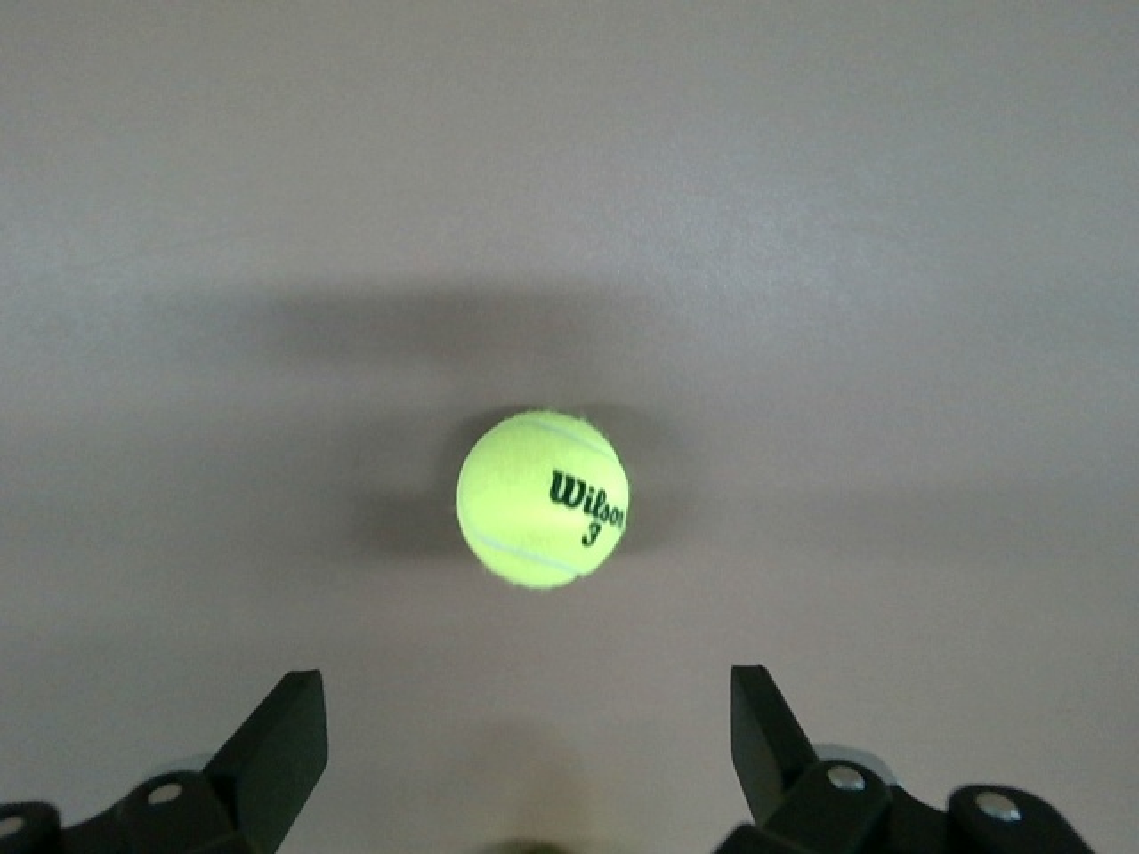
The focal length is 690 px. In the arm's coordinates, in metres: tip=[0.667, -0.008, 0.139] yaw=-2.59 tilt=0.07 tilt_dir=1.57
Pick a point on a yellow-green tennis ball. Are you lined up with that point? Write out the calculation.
Yellow-green tennis ball: pixel (543, 484)
Going straight down, the gripper lands at: (550, 552)
Error right in the picture: about -0.002 m
Error up in the picture: about 0.025 m
Picture right, in the arm's axes = (cos(yaw), sin(yaw)) = (cos(-2.59), sin(-2.59)) = (-0.852, -0.524)
Picture up, in the arm's axes = (-sin(yaw), cos(yaw)) = (0.524, -0.852)
Move = error right * picture right + error up * picture up = -0.002 * (-0.852, -0.524) + 0.025 * (0.524, -0.852) = (0.015, -0.020) m
New position = tip + move = (0.667, -0.008) + (0.015, -0.020) = (0.682, -0.028) m
Length of the move = sqrt(0.015^2 + (-0.020)^2) = 0.025 m
Lined up (within 0.02 m)? 0.025 >= 0.02, so no
